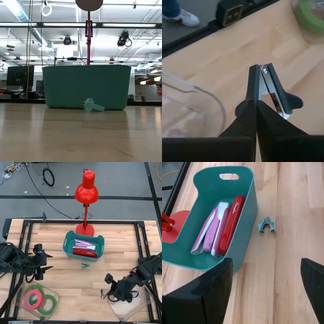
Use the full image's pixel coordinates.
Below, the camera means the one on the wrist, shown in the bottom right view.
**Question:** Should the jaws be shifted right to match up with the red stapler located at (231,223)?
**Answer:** nope

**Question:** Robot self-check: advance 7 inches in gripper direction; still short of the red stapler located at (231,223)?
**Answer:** yep

